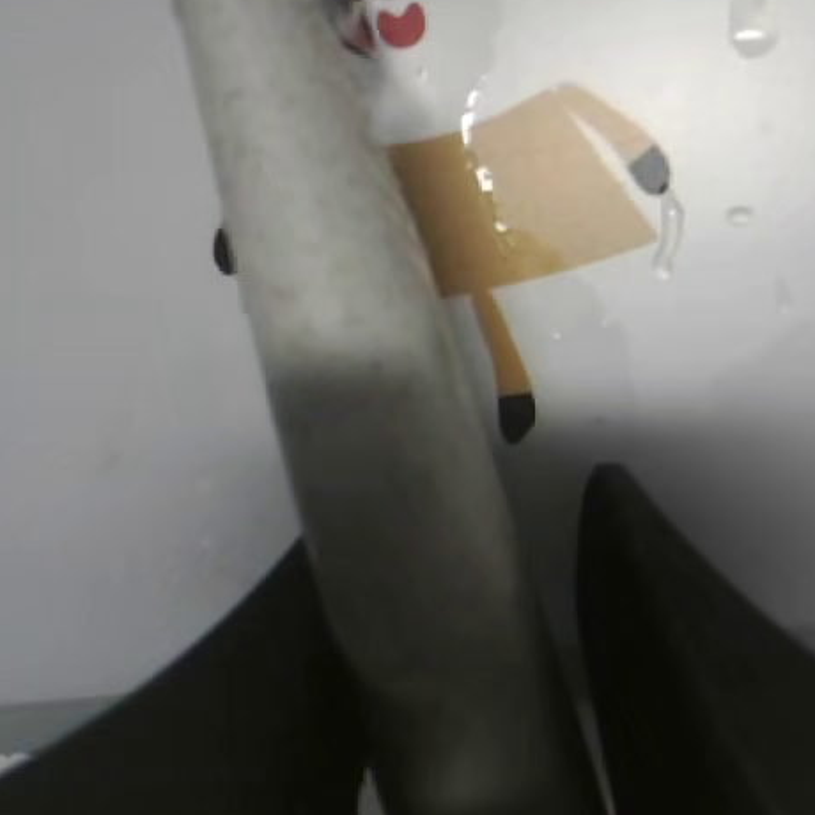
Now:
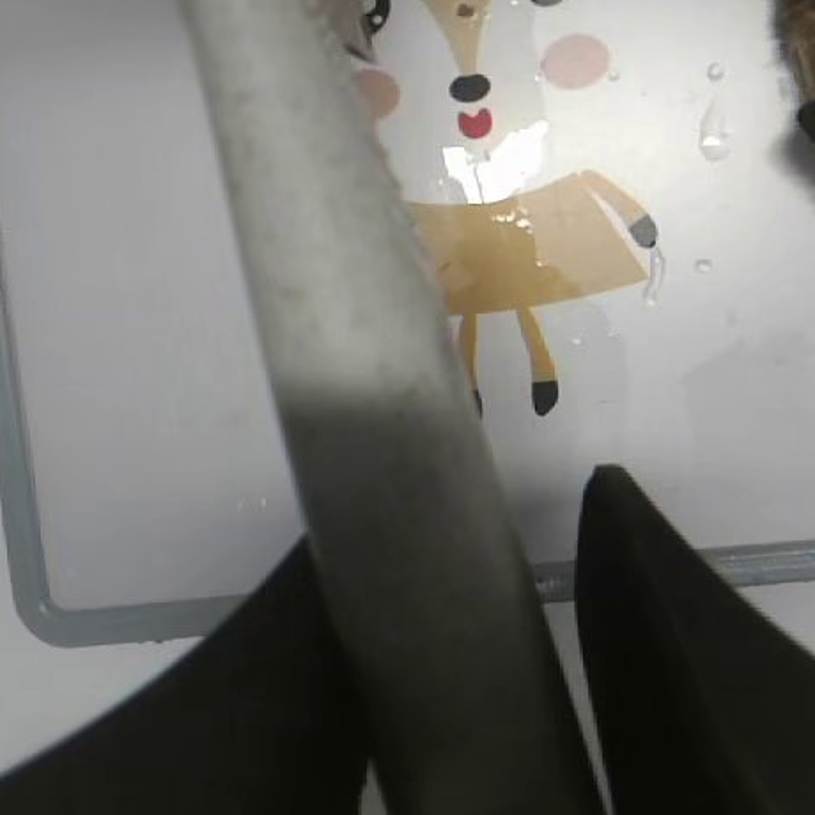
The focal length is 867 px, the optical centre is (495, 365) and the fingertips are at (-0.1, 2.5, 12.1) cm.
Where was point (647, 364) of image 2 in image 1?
[661, 363]
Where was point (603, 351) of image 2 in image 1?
[596, 348]
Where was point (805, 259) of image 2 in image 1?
out of view
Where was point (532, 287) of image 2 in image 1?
[492, 261]
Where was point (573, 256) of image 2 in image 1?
[548, 212]
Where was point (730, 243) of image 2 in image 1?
[781, 180]
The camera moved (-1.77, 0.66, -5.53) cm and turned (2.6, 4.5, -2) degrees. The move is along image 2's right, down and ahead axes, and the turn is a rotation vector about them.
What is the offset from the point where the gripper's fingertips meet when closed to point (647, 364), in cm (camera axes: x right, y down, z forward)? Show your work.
Match in image 1: (661, 363)
Lens distortion: small
Corrected for the turn = (661, 363) rotated by (-2.6, -4.5, 2) degrees = (591, 407)
Shift in x = 591 - 647 = -56 px
Pixels from centre = 591 - 495 = 96 px
Depth = (focal length * move right - pixels from centre * move ahead) / shift = (867 * (-1.77) - 96 * (-5.53)) / (-56) = (-1534.59 - (-530.88)) / (-56) = -1003.71 / (-56) = 17.9 cm
Right of the camera = (x - centre x) * depth / focal length = (647 - 495) * 17.9 / 867 = 3.1 cm
Down from the camera = (y - centre y) * depth / focal length = (364 - 365) * 17.9 / 867 = 0.0 cm
From the fingertips = (right, down, depth) - fingertips = (3.1, 0.0, 17.9) - (-0.1, 2.5, 12.1) = (3.2, -2.5, 5.8) cm
If I closed now, would that point be between the fingertips? no
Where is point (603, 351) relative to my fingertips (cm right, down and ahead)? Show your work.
Match in image 1: (596, 348)
Lens distortion: small
Corrected for the turn = (596, 348) rotated by (-2.6, -4.5, 2) degrees = (527, 390)
Shift in x = 527 - 603 = -76 px
Pixels from centre = 527 - 495 = 32 px
Depth = (focal length * move right - pixels from centre * move ahead) / shift = (867 * (-1.77) - 32 * (-5.53)) / (-76) = (-1534.59 - (-176.96)) / (-76) = -1357.63 / (-76) = 17.9 cm
Right of the camera = (x - centre x) * depth / focal length = (603 - 495) * 17.9 / 867 = 2.2 cm
Down from the camera = (y - centre y) * depth / focal length = (351 - 365) * 17.9 / 867 = -0.3 cm
From the fingertips = (right, down, depth) - fingertips = (2.2, -0.3, 17.9) - (-0.1, 2.5, 12.1) = (2.3, -2.8, 5.8) cm
If I closed now, would that point be between the fingertips? no
